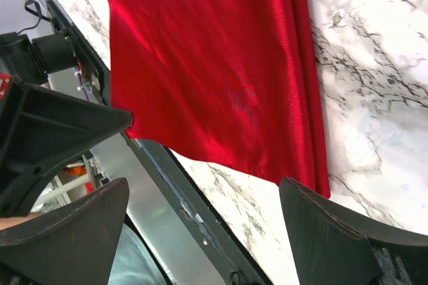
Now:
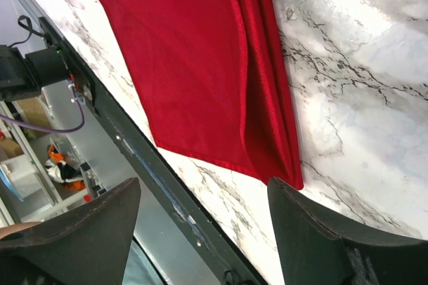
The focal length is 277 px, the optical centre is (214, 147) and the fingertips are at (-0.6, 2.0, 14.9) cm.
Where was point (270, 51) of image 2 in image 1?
[301, 55]
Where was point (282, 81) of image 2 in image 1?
[313, 88]
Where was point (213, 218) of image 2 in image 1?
[223, 219]
